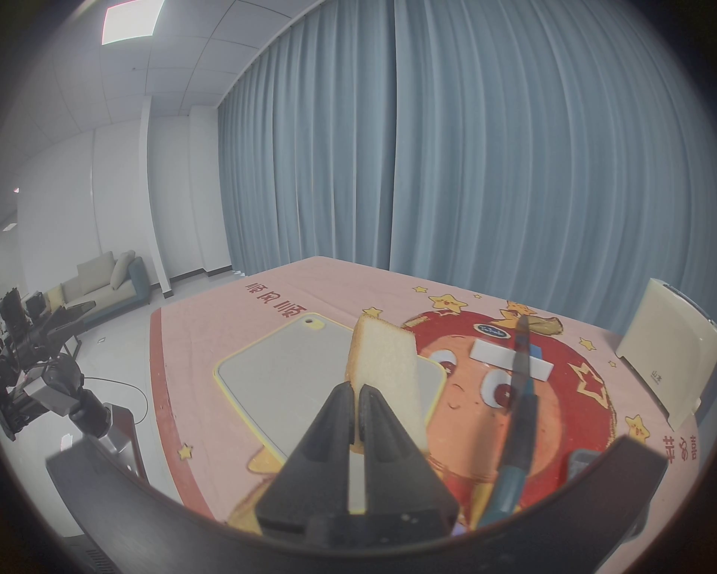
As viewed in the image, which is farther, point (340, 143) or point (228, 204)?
point (228, 204)

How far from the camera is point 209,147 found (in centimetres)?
216.7

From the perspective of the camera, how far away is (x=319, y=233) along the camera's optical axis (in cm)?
143.9

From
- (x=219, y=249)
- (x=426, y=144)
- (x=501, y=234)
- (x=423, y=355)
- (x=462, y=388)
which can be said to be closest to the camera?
(x=462, y=388)

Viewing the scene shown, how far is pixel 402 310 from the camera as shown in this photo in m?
0.368

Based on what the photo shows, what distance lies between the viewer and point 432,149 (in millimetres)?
769

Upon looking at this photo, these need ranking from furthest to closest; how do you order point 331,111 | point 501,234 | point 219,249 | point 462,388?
point 219,249 → point 331,111 → point 501,234 → point 462,388

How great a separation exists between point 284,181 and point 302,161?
28.9 centimetres

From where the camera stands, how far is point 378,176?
0.962m

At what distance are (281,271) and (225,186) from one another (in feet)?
9.574

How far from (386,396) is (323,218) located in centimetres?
143.4

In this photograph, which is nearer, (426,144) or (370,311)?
(370,311)

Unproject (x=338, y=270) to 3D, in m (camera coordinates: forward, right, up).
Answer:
(0.594, -0.059, 0.051)

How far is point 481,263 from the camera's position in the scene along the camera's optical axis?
0.814m

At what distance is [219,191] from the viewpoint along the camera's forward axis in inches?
101.18

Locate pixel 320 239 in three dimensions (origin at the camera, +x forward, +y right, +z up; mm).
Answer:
(1454, -290, 367)

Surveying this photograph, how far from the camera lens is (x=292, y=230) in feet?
5.328

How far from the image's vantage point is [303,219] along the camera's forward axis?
1.509 meters

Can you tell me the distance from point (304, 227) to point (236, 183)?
1.553m

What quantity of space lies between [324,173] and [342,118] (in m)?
0.396

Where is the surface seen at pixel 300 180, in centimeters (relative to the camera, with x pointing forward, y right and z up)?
(138.5, -45.8, 84.4)

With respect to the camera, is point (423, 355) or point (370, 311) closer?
point (423, 355)

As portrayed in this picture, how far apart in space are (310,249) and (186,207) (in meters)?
2.697
